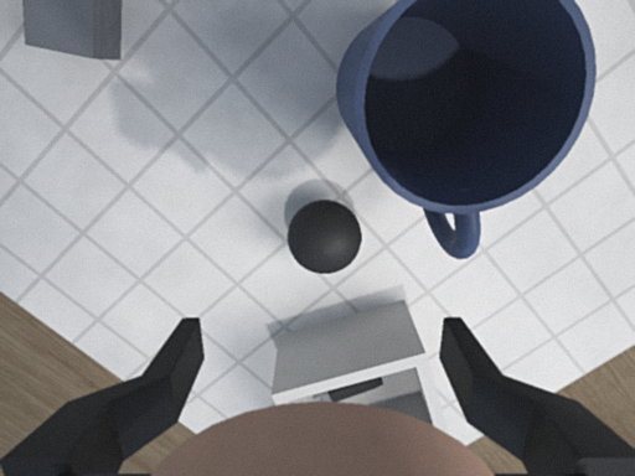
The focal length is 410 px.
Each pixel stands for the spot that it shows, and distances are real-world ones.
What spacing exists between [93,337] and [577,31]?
12.31 inches

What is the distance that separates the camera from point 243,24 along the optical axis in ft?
0.702

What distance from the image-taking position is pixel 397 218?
0.256m

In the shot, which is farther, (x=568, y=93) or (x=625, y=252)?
(x=625, y=252)

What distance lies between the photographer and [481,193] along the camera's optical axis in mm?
148

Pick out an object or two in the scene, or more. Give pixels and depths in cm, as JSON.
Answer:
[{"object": "bin", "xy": [360, 360], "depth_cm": 23.6}, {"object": "ball", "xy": [324, 237], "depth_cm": 21.5}, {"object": "plug", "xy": [349, 391], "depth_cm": 28.9}, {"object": "block", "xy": [75, 26], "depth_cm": 18.7}, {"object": "mug", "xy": [468, 103], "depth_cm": 22.1}]

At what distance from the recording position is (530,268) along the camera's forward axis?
270mm

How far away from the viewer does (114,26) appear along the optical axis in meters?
0.207

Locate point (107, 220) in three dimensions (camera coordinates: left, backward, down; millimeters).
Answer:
(129, -254, -11)

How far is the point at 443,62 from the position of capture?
0.717ft

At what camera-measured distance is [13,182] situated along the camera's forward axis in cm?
24.4

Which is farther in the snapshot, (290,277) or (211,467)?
(290,277)

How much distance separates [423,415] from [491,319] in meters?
0.082

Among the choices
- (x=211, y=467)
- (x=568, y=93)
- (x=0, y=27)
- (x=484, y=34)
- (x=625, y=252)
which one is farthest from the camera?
(x=625, y=252)

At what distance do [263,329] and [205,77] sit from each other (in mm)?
164

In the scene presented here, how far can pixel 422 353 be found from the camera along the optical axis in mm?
225

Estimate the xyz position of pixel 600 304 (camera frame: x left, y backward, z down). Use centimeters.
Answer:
(-19.3, -28.1, 4.5)

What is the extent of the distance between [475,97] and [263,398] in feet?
0.811
